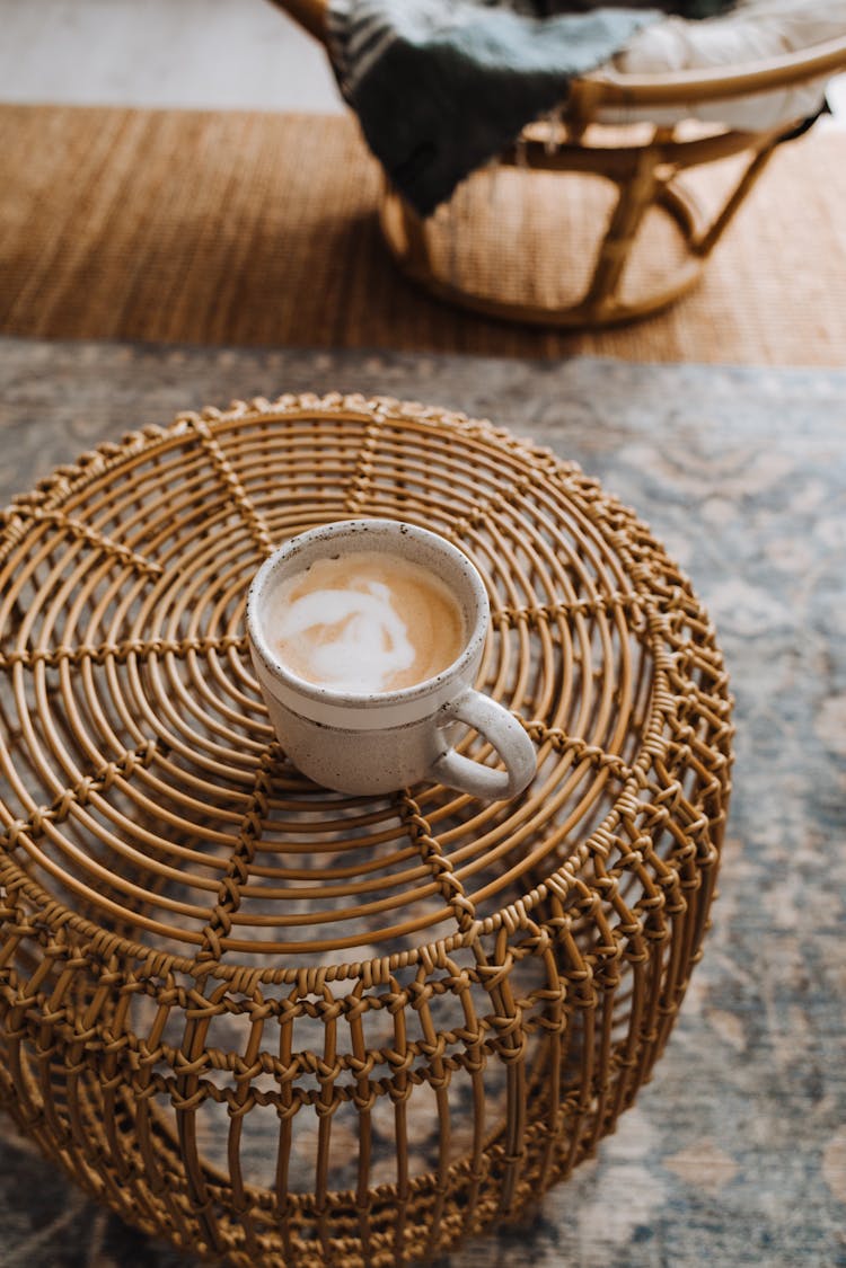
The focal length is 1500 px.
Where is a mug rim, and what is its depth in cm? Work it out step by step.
Position in the image: (366, 698)
Endpoints: (246, 621), (487, 609)
Size in the image = √((487 - 246)² + (621 - 609)²) = 241 px
Physical size ≈ 9.5 cm
Distance from the camera = focal length · physical size / size in the image = 1500 · 9.5 / 241 = 59.1 cm
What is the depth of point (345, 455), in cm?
76.8
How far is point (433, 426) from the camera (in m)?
0.785
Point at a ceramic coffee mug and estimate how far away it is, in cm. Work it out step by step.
Position in the image: (389, 716)
Endpoints: (285, 543), (488, 799)
Size in the image = √((488 - 285)² + (799 - 543)²) = 327 px
Physical size ≈ 12.9 cm
Distance from the camera = focal length · physical size / size in the image = 1500 · 12.9 / 327 = 59.2 cm
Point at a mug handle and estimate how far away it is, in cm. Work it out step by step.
Position in the image: (498, 737)
Endpoints: (463, 691), (503, 799)
Size in the image = √((503 - 463)² + (799 - 691)²) = 115 px
Physical size ≈ 4.5 cm
Distance from the camera = focal length · physical size / size in the image = 1500 · 4.5 / 115 = 58.7 cm
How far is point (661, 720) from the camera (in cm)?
65.6
